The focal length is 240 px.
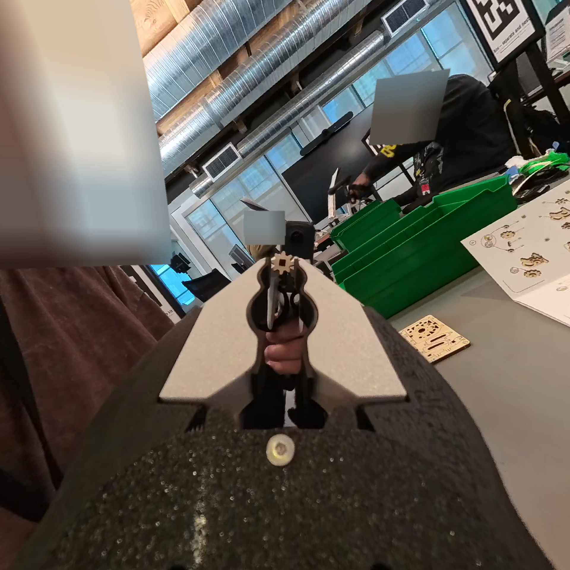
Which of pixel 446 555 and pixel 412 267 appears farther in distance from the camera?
pixel 412 267

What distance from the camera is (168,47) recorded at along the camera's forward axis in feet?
7.31

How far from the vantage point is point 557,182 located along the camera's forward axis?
463 millimetres

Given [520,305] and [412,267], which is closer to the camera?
[520,305]

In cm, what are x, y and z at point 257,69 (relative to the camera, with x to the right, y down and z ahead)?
(-32.8, -258.1, 285.8)

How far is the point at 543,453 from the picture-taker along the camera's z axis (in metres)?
0.15

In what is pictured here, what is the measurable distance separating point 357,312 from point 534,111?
1667 millimetres

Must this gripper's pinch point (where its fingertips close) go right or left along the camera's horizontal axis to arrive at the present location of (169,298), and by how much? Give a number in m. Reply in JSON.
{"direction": "left", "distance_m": 0.357}

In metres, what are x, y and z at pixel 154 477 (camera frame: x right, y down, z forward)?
(-0.025, 0.037, 0.046)

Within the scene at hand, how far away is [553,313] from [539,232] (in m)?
0.11

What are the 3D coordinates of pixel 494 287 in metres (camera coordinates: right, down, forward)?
(0.277, 0.004, 0.316)

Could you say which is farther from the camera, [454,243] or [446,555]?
[454,243]

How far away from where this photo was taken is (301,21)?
107.25 inches

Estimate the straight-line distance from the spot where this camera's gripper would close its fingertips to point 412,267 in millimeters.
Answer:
312

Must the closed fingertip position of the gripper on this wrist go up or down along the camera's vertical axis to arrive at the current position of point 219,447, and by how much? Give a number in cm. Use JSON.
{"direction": "down", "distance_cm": 4.9}

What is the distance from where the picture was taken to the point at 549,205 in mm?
272

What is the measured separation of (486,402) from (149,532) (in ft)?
0.83

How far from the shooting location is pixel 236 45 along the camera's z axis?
2.45 metres

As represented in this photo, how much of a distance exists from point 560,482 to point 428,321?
0.696ft

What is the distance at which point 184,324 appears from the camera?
8.6 cm

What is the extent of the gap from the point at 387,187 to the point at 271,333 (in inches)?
211.63

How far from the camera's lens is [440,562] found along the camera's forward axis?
0.04 m

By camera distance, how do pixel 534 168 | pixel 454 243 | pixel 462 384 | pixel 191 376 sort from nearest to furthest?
pixel 191 376, pixel 462 384, pixel 454 243, pixel 534 168

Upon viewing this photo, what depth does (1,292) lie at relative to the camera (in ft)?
0.68

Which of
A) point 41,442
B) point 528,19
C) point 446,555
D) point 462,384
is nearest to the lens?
point 446,555

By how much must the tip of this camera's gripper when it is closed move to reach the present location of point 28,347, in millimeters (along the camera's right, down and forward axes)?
(-218, 68, 52)

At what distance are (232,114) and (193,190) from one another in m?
1.73
